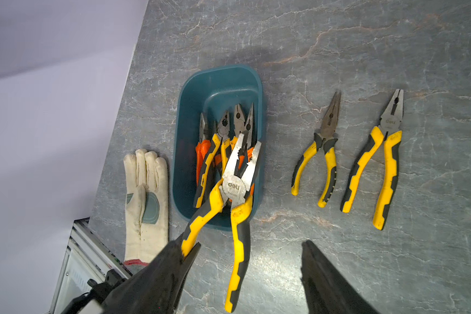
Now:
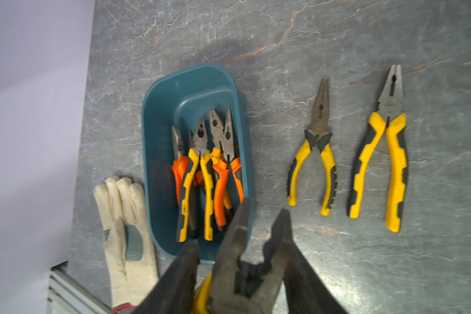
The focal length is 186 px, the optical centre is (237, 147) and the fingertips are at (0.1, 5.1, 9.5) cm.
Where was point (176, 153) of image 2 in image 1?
[201, 136]
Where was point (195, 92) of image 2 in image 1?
[225, 88]
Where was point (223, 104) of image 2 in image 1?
[247, 100]
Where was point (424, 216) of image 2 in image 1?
[406, 221]
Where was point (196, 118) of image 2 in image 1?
[222, 109]
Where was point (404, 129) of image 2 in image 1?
[399, 144]
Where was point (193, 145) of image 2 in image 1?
[217, 131]
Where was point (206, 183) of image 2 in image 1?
[223, 165]
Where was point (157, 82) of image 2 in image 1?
[195, 74]
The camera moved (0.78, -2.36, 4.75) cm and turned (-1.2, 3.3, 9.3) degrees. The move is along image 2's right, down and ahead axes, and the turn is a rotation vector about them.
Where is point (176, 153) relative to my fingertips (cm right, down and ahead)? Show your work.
Match in image 1: (201, 136)
Lens distortion: small, but non-square pixels can throw off triangulation
Depth ≈ 31.3 cm
Right of the camera = (x - centre x) × depth / focal length = (176 - 237) × 31.3 / 186 = -10.3 cm
Down from the camera = (y - centre y) × depth / focal length = (153 - 147) × 31.3 / 186 = 1.0 cm
Offset = (right, down, depth) - fingertips = (-10.3, 1.0, 31.3) - (0.1, 5.1, 9.5) = (-10.4, -4.1, 21.8) cm
Is that point where the fingertips would close? no
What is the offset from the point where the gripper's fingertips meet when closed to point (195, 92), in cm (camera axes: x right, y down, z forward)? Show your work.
Match in image 1: (225, 88)
Lens distortion: small
Corrected for the turn = (225, 88) rotated by (1.2, -3.3, -9.3) degrees = (204, 87)
Parallax in x = 204 - 195 = 9 px, too small to triangulate
Depth ≈ 31.5 cm
Right of the camera ≈ -7.2 cm
Down from the camera ≈ -8.7 cm
Offset = (right, down, depth) - fingertips = (-7.2, -8.7, 31.5) - (0.1, 5.1, 9.5) = (-7.3, -13.8, 22.0) cm
Is that point where the fingertips would close? no
